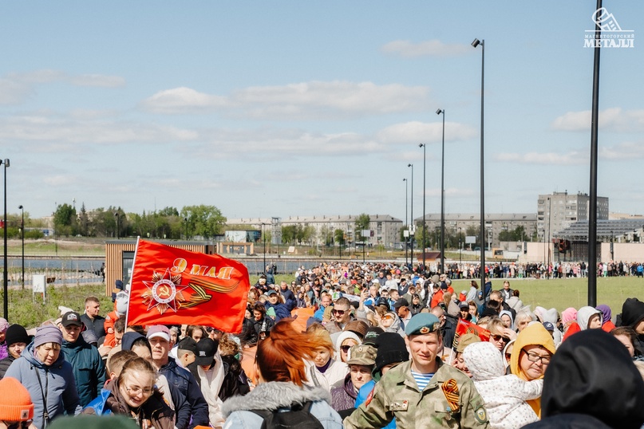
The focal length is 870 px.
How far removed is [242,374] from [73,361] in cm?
169

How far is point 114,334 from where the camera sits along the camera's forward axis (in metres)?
12.2

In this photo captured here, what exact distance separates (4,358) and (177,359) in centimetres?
178

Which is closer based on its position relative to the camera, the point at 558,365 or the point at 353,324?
the point at 558,365

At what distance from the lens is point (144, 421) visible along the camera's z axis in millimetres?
6188

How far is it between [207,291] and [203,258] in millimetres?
413

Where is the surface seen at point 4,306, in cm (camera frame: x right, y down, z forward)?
(-1204, 349, 3316)

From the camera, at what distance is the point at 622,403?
91.7 inches

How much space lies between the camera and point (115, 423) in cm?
186

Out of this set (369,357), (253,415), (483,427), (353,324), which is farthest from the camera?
(353,324)

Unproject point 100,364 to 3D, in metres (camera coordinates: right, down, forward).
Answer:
(-2.25, 1.52, 8.86)

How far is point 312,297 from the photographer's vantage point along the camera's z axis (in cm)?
2806

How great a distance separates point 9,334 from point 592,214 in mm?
10521

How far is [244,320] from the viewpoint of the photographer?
40.5 feet

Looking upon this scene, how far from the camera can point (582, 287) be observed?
52906 millimetres

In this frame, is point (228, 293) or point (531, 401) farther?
point (228, 293)

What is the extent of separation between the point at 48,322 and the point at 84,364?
36.2 inches

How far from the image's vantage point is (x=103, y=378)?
8836 millimetres

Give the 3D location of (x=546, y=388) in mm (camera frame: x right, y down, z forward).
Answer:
(630, 490, 2457)

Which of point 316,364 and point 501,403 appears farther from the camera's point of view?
point 316,364

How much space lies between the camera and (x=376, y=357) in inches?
279

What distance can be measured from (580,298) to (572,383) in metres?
40.9

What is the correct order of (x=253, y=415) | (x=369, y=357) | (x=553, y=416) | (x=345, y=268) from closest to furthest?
(x=553, y=416) → (x=253, y=415) → (x=369, y=357) → (x=345, y=268)
